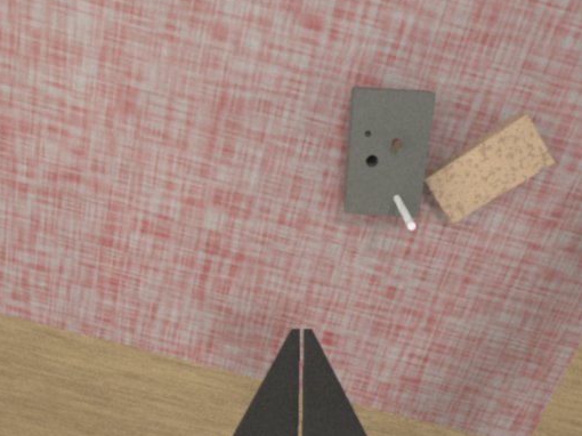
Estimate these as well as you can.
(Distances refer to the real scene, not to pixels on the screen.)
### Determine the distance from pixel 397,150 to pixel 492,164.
71 millimetres

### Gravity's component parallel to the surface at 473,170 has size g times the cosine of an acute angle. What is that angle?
90°

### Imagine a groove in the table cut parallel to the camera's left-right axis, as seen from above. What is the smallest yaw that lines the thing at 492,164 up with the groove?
36°

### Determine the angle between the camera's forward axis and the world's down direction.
19°

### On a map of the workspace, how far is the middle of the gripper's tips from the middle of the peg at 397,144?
55 millimetres

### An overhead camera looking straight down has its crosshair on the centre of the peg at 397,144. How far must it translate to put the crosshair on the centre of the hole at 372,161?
18 millimetres

